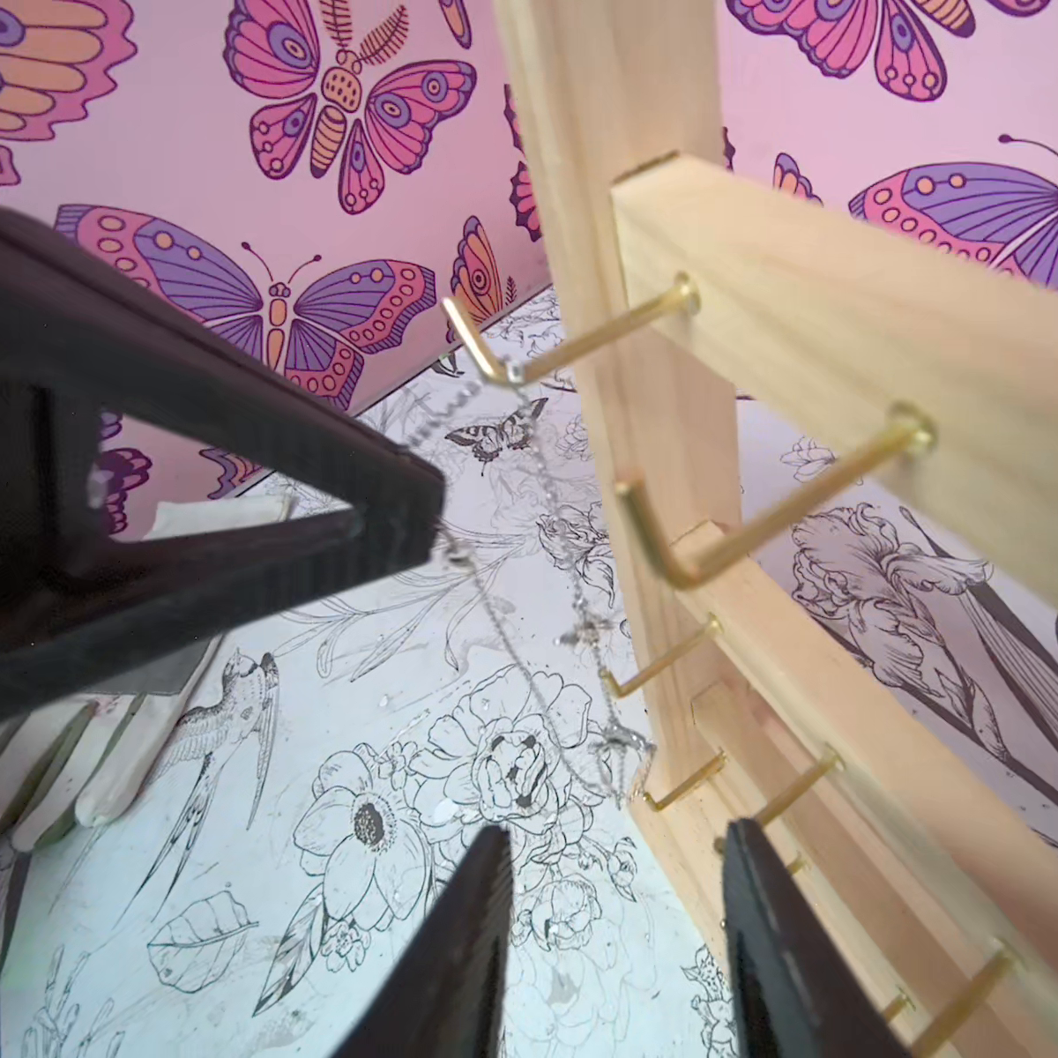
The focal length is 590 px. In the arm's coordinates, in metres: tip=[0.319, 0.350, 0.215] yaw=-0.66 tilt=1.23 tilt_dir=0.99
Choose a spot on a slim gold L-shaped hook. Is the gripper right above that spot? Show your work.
Slim gold L-shaped hook: pixel (577, 347)
Spot straight below the gripper: (723, 1018)
Gap right in the picture ≈ 0.002 m
Gap up in the picture ≈ 0.064 m
Picture right, in the arm's axes = (cos(yaw), sin(yaw)) = (cos(-0.66), sin(-0.66)) = (0.790, -0.613)
Picture up, in the arm's axes = (-sin(yaw), cos(yaw)) = (0.613, 0.790)
Move = gap right × picture right + gap up × picture up = 0.002 × (0.790, -0.613) + 0.064 × (0.613, 0.790) = (0.041, 0.049) m
Goal = tip + move = (0.319, 0.350) + (0.041, 0.049) = (0.360, 0.399) m
Distance to move = √(0.041² + 0.049²) = 0.064 m
Lined up (within 0.02 m)? 0.064 ≥ 0.02, so no
